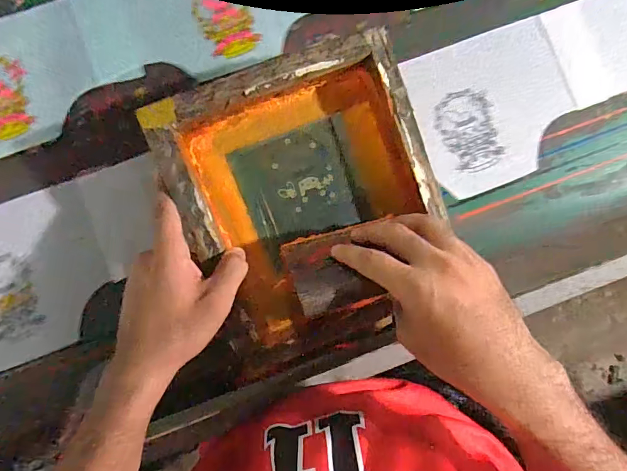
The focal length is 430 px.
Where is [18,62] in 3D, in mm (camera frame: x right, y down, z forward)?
(-299, -175, 432)

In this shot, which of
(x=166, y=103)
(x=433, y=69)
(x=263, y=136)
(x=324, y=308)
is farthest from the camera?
(x=433, y=69)

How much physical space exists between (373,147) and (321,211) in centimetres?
7.9

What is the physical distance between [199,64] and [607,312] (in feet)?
4.938

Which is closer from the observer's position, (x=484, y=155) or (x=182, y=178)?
(x=182, y=178)

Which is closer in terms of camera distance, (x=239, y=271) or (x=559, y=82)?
(x=239, y=271)

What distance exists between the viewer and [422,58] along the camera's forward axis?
448 mm

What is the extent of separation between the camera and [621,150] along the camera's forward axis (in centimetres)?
44.7

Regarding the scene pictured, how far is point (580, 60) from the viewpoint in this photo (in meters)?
0.445

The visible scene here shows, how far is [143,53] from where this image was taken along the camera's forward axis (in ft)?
1.436

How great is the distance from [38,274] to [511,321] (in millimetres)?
429

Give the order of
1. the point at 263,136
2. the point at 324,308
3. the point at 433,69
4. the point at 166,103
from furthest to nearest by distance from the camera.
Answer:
the point at 433,69 > the point at 263,136 > the point at 166,103 > the point at 324,308

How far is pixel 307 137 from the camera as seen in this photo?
1.343 feet

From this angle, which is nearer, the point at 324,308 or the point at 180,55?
the point at 324,308

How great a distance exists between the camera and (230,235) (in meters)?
0.398

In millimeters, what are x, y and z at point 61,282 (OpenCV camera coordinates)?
(-251, 47, 423)

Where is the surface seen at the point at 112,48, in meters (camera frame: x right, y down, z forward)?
(-0.207, -0.192, 0.438)

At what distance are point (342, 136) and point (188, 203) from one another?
15.8cm

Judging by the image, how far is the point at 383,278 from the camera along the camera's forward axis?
1.012 ft

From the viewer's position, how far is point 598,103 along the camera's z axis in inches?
17.55

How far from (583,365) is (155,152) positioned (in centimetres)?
154.3

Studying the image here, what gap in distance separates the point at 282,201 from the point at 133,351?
18.3 centimetres

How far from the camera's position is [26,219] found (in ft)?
1.375
